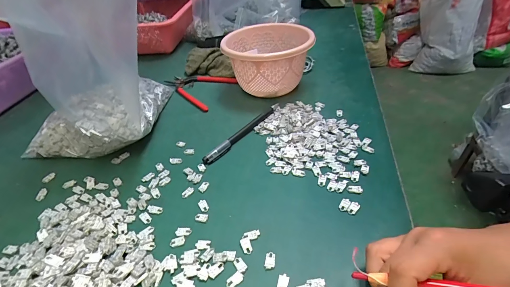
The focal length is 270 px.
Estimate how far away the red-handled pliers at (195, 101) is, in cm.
50.5
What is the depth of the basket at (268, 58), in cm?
46.0
